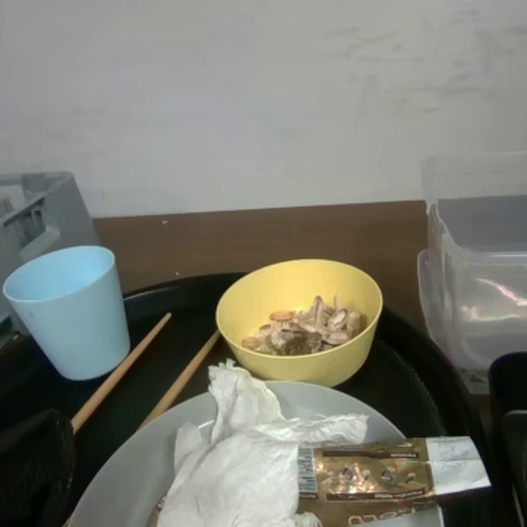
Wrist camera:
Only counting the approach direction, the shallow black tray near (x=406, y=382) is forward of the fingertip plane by 193 mm.
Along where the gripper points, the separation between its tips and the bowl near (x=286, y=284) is 281 mm.
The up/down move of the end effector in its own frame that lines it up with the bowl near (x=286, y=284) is 110 mm down.
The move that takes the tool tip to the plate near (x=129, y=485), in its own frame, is 95 mm to the left, 155 mm down and 119 mm forward.
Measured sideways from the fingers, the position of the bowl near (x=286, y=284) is 10 mm to the left.
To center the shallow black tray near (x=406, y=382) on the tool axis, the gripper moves 75 mm to the right and 141 mm down.
